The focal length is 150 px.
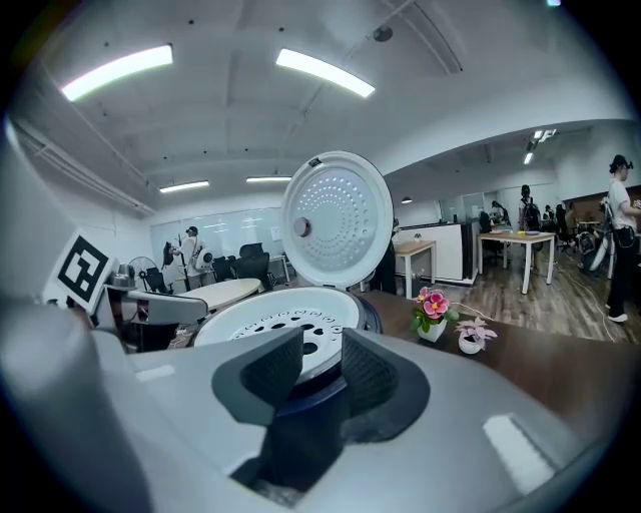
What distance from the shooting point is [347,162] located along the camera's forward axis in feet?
0.784

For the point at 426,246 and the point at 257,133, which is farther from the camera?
the point at 257,133

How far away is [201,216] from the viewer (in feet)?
12.437

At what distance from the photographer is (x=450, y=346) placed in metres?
0.286

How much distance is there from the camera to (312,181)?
29.9cm

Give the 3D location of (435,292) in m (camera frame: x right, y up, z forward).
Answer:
(0.275, -0.094, 0.323)

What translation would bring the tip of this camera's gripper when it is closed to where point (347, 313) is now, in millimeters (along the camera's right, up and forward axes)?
(34, -20, 73)

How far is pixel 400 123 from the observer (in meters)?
2.038

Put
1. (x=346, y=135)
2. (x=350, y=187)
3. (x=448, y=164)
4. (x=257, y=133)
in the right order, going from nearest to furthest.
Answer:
(x=350, y=187) → (x=257, y=133) → (x=346, y=135) → (x=448, y=164)

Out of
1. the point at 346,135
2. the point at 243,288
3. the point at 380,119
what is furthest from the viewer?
the point at 346,135

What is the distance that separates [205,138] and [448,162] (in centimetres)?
648.4

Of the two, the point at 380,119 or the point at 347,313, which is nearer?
the point at 347,313

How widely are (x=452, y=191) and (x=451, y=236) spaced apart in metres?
3.196

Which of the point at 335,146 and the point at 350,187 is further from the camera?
the point at 335,146

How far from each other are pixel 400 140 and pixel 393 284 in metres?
2.513

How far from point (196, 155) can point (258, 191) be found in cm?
214.6

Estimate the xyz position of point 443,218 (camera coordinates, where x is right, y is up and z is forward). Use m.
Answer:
(3.908, 1.173, 4.193)

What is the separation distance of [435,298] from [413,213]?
5699 millimetres

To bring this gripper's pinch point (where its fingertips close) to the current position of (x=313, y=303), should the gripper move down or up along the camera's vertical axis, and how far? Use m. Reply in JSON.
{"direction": "down", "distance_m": 0.024}

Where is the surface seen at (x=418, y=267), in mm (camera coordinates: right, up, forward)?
(1627, -221, 2397)

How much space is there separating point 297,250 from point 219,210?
5052 millimetres

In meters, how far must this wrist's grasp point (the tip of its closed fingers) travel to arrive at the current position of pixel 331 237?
0.205

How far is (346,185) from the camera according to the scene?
255 millimetres

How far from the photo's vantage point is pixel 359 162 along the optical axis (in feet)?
0.728

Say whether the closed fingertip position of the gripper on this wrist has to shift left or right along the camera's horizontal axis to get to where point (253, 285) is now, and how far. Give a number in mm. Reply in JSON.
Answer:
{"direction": "left", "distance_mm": 647}

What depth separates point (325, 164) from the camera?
268mm

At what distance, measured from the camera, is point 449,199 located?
12.732 feet
